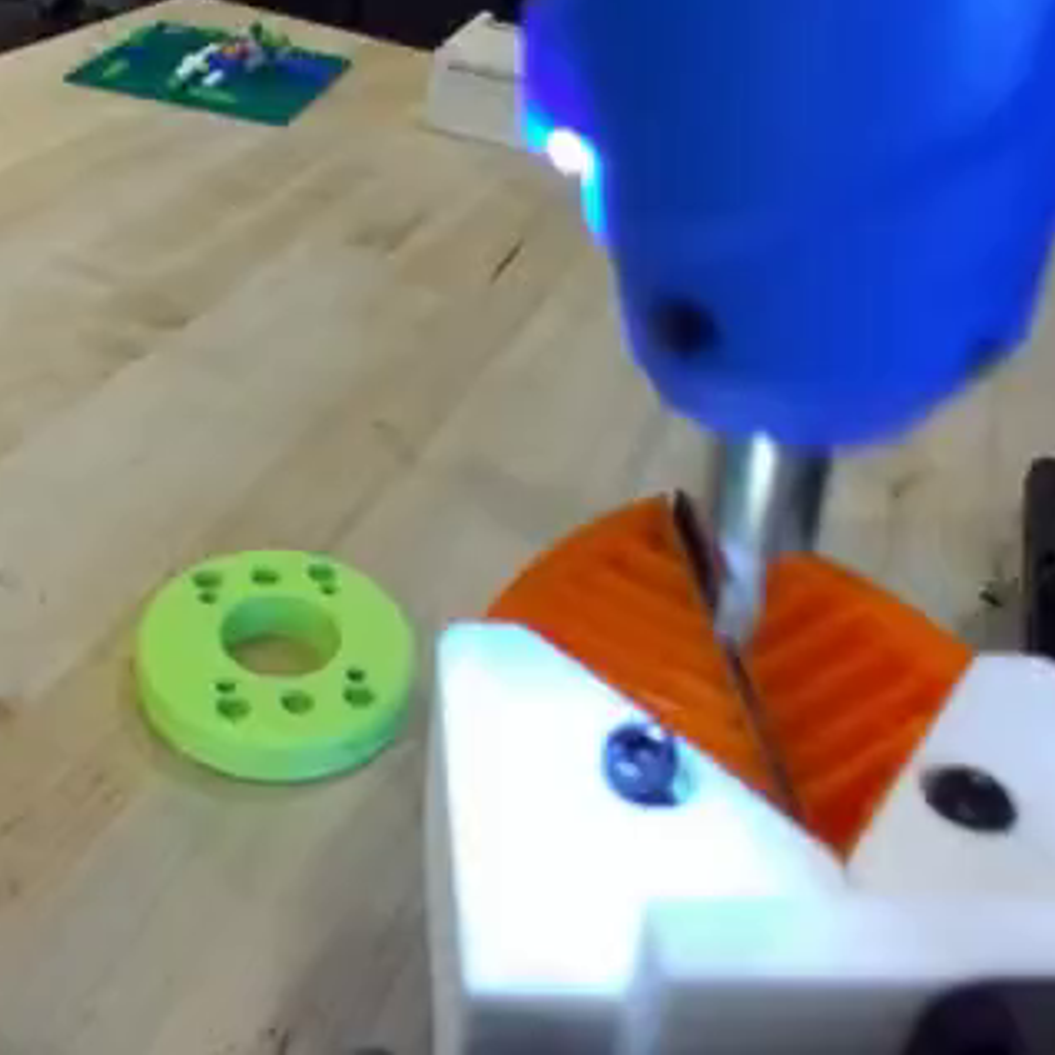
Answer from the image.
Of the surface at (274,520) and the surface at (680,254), the surface at (680,254) is higher.
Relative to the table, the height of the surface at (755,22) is 26 centimetres.
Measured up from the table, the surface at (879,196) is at 25 centimetres.
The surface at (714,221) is 25 centimetres above the table.
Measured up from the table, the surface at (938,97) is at 26 centimetres.
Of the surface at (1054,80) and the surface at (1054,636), the surface at (1054,636) is lower.
